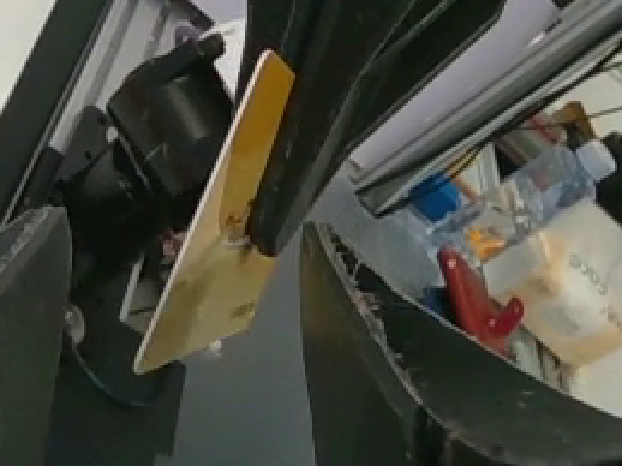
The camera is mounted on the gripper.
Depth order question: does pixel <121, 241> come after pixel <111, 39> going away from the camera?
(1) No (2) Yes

1

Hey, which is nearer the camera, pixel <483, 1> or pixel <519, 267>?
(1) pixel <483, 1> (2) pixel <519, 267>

1

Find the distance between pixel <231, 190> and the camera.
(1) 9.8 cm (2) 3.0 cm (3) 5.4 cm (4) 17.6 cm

4

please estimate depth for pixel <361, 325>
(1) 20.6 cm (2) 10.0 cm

2

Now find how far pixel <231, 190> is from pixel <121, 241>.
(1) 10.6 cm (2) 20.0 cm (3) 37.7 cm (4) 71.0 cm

3

